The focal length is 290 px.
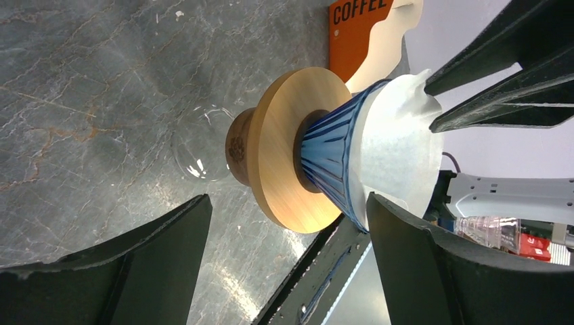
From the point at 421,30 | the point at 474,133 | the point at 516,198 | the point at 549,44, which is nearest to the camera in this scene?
the point at 549,44

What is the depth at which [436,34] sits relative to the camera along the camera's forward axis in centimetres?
65.2

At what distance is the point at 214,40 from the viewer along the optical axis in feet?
0.997

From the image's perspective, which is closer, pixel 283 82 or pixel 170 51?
pixel 283 82

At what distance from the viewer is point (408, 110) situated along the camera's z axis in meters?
0.174

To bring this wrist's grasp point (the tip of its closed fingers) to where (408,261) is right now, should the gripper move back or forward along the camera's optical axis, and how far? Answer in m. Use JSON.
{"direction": "back", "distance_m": 0.052}

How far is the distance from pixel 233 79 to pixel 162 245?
26.3 centimetres

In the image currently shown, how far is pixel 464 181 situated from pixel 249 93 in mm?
383

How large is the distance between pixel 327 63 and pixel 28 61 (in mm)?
351

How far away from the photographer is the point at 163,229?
0.095 metres

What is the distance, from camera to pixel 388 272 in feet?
0.383

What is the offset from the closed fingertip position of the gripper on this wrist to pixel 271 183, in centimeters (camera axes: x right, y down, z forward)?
(-1.1, -0.6, 3.2)

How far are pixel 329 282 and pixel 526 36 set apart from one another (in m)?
0.439

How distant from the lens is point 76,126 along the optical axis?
223mm

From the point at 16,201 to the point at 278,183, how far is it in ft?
0.606

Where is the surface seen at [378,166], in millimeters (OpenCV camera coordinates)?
(47, 2, 160)

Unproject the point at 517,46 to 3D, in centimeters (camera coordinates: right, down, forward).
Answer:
(13.6, -7.1, 17.5)

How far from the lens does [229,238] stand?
0.341 meters

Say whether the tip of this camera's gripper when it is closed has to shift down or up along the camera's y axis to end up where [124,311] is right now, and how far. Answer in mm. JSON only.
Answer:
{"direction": "down", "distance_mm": 18}

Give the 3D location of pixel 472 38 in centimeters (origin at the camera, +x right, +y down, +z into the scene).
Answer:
(38.6, -26.6, 62.0)

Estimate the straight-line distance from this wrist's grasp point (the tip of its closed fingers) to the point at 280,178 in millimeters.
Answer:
38

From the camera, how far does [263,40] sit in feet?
1.156

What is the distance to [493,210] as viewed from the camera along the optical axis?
1.459 feet

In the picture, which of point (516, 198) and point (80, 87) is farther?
point (516, 198)

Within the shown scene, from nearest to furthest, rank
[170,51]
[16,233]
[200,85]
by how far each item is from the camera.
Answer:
[16,233] < [170,51] < [200,85]

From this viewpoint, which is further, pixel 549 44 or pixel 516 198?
pixel 516 198

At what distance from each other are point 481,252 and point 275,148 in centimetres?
12.6
